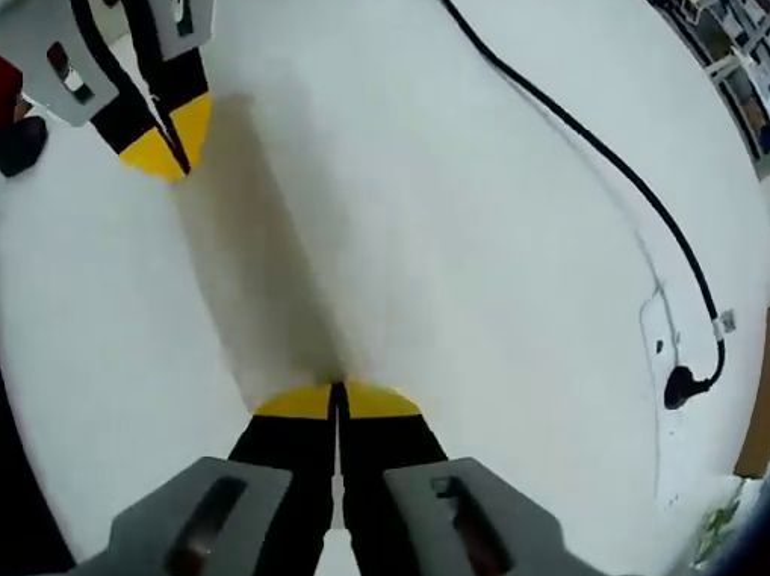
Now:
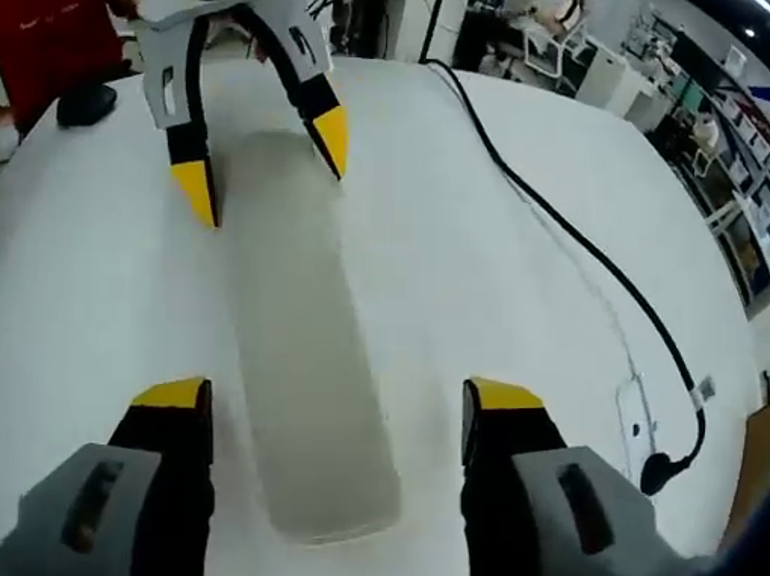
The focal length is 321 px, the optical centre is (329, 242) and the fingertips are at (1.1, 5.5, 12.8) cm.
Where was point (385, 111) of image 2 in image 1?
[337, 17]
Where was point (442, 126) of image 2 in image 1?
[410, 18]
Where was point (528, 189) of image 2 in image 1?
[521, 80]
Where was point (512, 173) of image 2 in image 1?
[499, 62]
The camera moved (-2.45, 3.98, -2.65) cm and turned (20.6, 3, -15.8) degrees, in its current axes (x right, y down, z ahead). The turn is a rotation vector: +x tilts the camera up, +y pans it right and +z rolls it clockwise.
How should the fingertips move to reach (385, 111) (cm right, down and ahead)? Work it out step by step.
Match in image 1: (337, 17)
Lens distortion: too large to triangulate
Depth ≈ 29.8 cm
Right of the camera ≈ 5.5 cm
Down from the camera ≈ -13.1 cm
From the fingertips = (right, down, depth) − fingertips = (5.5, -13.1, 29.8) − (1.1, 5.5, 12.8) = (4.4, -18.6, 17.0) cm
Between the fingers? no
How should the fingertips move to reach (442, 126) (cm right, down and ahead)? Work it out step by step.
Match in image 1: (410, 18)
Lens distortion: too large to triangulate
Depth ≈ 29.4 cm
Right of the camera ≈ 11.4 cm
Down from the camera ≈ -11.7 cm
From the fingertips = (right, down, depth) − fingertips = (11.4, -11.7, 29.4) − (1.1, 5.5, 12.8) = (10.3, -17.2, 16.6) cm
Between the fingers? no
